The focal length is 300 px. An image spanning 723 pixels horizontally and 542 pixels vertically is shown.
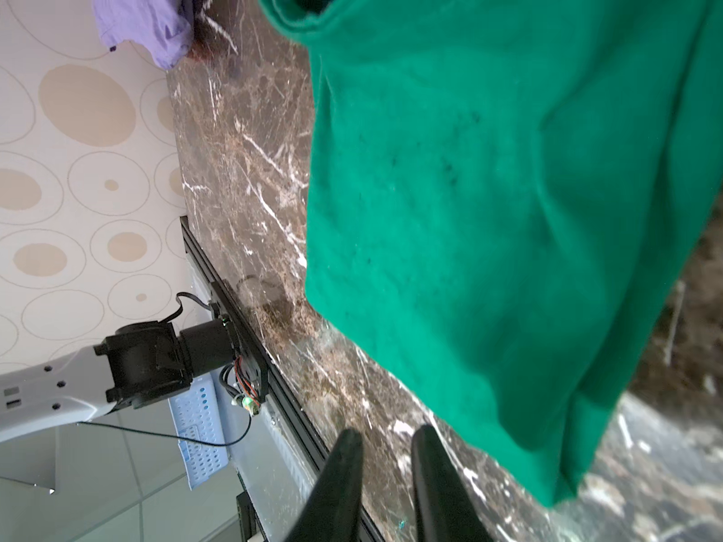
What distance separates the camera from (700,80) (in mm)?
57

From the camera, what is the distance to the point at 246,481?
688mm

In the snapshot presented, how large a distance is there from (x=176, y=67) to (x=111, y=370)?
1.183 ft

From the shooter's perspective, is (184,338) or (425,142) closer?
(425,142)

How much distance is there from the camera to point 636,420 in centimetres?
8.8

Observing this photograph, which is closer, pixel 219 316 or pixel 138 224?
pixel 219 316

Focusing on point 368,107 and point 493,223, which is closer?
point 493,223

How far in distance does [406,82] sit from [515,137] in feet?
0.15

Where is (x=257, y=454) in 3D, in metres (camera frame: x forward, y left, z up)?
(0.537, 0.175, -0.292)

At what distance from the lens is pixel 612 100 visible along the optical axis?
0.06 meters

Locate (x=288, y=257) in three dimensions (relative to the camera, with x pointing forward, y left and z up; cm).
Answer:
(26.9, 6.1, 1.1)

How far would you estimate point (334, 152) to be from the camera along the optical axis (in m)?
0.15

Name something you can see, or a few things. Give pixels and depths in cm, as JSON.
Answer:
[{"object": "green cloth", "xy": [517, 234], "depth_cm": 8.7}]

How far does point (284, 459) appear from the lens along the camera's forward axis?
1.325ft

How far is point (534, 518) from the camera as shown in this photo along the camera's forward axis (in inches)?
4.93

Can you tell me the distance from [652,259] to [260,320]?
1.205 ft

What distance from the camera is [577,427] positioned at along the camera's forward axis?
0.305 feet

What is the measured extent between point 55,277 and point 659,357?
2.548 ft
